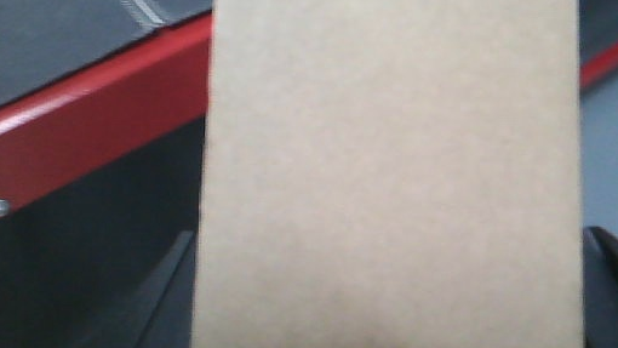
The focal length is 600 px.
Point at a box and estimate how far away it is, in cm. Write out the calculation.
Pixel: (389, 78)
Endpoints: (207, 126), (578, 126)
Size in pixels = 578 − 207 = 371 px
Actual size ≈ 5.1 cm
Distance from the camera = focal length × actual size / size in pixels = 600 × 5.1 / 371 = 8.2 cm
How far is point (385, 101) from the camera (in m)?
0.083
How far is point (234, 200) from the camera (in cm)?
8.1
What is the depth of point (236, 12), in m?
0.084
